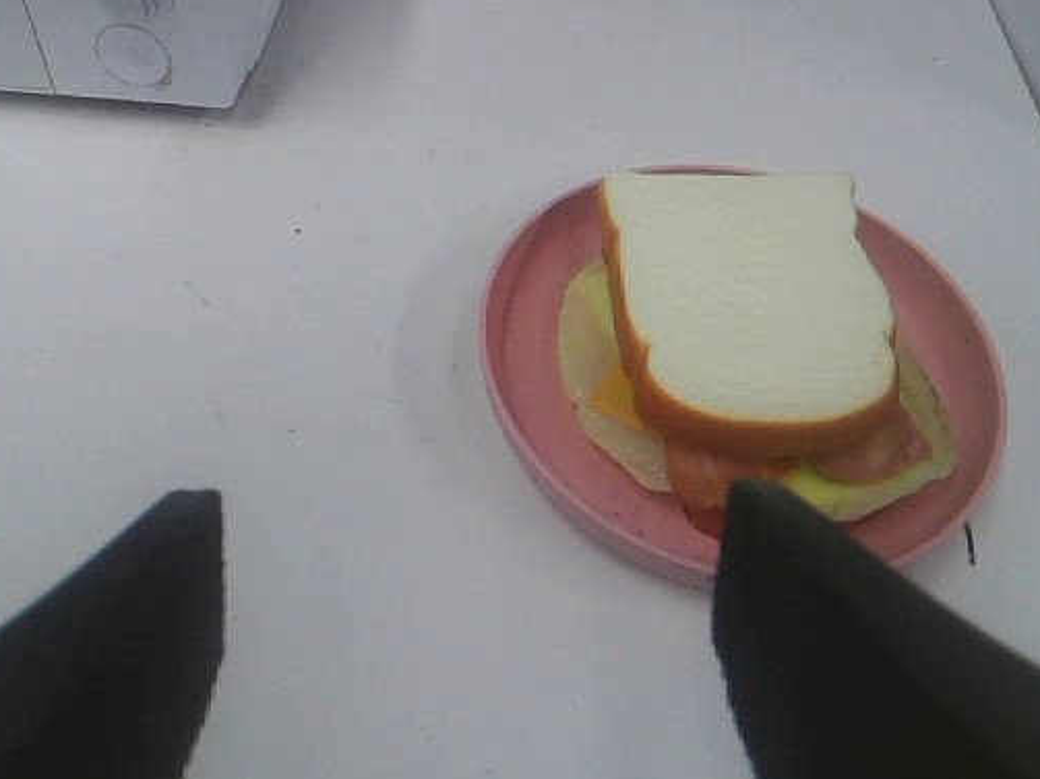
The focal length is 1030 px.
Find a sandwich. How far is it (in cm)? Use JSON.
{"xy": [728, 350], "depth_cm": 38.6}
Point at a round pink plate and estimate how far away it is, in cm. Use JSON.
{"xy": [637, 521], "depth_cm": 39.1}
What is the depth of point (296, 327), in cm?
45.6
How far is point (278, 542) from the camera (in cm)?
39.0
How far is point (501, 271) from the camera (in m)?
0.448
